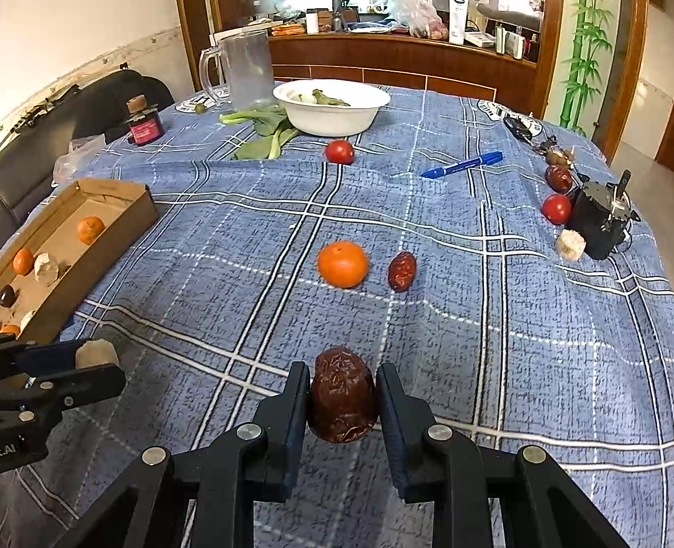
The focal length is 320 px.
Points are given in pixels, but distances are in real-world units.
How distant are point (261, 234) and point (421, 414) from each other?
8.24 inches

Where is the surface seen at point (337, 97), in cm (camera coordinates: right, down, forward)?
(0.1, -25.5, 40.7)

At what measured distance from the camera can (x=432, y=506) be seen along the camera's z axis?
12.0 cm

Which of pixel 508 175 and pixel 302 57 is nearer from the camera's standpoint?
pixel 508 175

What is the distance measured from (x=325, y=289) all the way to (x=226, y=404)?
0.329 ft

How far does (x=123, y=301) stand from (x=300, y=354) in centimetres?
15.6

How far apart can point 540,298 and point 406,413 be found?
16.9 cm

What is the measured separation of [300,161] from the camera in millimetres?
308

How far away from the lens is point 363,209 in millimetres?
271

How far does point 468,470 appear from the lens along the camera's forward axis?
5.9 centimetres

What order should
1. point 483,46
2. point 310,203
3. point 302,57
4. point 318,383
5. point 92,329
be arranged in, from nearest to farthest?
point 318,383 < point 92,329 < point 310,203 < point 483,46 < point 302,57

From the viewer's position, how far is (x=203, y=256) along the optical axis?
24.3 cm

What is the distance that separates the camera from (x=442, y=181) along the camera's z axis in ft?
0.921

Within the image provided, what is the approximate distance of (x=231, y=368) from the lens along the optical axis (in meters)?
0.180

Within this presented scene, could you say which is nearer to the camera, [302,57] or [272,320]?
[272,320]

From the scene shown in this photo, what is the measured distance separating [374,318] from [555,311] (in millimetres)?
131

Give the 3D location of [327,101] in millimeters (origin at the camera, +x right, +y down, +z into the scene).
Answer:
(-13, -240, 394)

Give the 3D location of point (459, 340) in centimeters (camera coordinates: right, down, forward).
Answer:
(7.7, 4.1, 18.4)

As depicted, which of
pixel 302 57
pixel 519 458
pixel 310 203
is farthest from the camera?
pixel 302 57

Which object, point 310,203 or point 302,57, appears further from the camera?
point 302,57

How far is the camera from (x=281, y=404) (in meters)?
0.089

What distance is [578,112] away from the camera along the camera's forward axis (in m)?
0.686

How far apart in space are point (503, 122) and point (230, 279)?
1.497 ft
